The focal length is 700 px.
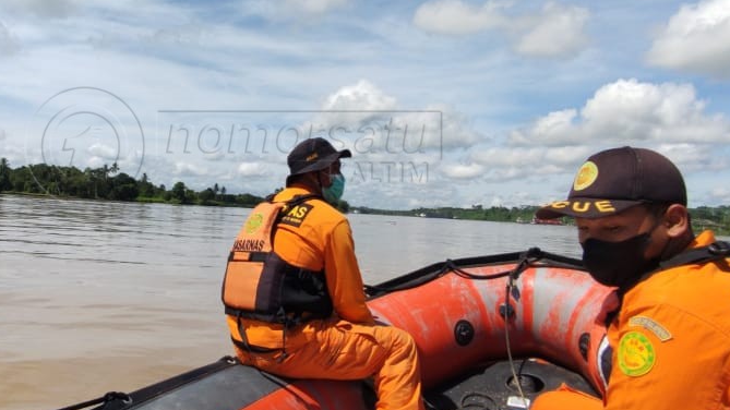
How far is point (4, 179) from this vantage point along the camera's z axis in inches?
1811

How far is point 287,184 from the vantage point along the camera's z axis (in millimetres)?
3556

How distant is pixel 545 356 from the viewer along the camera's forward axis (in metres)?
5.13

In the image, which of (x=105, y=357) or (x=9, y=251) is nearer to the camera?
(x=105, y=357)

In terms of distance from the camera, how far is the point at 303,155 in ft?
11.5

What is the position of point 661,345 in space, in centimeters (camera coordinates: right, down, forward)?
(62, 30, 170)

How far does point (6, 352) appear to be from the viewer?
5642mm

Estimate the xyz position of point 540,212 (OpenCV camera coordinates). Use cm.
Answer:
(50, 2, 221)

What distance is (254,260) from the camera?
3158 mm

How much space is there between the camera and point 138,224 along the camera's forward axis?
83.8 feet

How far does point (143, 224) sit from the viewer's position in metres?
26.0

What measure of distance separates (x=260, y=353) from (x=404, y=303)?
5.29 feet

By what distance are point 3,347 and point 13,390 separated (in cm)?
123

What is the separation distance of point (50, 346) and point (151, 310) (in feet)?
7.41

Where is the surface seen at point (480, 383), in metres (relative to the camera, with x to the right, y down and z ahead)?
(0.72, 1.16, 4.94)

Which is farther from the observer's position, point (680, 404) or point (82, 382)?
point (82, 382)

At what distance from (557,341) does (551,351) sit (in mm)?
169

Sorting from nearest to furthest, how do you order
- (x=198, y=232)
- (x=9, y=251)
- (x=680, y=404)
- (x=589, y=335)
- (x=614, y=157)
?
1. (x=680, y=404)
2. (x=614, y=157)
3. (x=589, y=335)
4. (x=9, y=251)
5. (x=198, y=232)

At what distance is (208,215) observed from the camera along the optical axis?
145ft

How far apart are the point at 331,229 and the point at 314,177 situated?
1.36 ft

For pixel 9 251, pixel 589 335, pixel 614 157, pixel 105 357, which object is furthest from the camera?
pixel 9 251

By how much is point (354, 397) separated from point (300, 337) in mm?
579

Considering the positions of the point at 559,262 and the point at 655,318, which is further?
the point at 559,262
